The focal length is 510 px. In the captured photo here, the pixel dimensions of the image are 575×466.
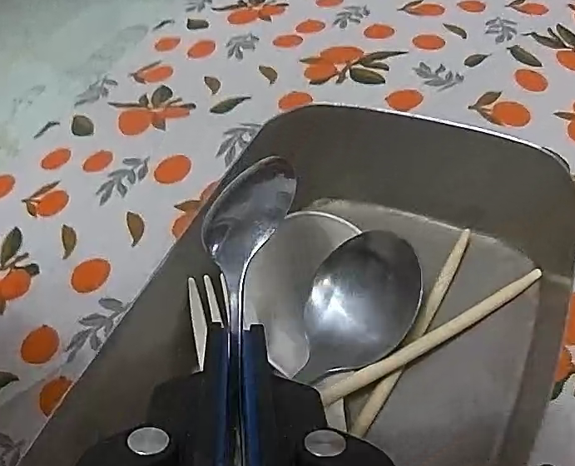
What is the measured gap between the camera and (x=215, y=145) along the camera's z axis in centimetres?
27.6

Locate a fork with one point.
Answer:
(202, 311)

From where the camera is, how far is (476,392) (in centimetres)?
16.7

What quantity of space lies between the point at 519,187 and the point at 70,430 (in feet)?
0.566

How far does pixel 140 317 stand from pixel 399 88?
0.671ft

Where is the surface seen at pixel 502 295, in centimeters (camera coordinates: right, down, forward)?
(8.4, 2.5, 18.8)

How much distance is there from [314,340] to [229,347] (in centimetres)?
6.9

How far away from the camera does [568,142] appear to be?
0.780 ft

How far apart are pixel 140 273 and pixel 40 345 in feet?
0.190

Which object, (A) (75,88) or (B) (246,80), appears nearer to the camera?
(B) (246,80)

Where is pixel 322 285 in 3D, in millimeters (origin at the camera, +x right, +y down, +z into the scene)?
(13, 19, 182)

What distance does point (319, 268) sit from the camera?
185 mm

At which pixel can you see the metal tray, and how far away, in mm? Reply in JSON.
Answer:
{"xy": [504, 186], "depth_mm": 181}

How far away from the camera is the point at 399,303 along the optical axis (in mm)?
173

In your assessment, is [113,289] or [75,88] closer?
[113,289]

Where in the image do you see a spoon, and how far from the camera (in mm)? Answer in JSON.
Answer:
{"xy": [248, 228], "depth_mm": 150}

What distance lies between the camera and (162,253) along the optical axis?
234 millimetres

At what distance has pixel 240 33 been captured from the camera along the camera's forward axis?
35.9 centimetres

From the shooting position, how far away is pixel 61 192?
0.906 feet

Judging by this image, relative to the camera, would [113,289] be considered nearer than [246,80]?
Yes
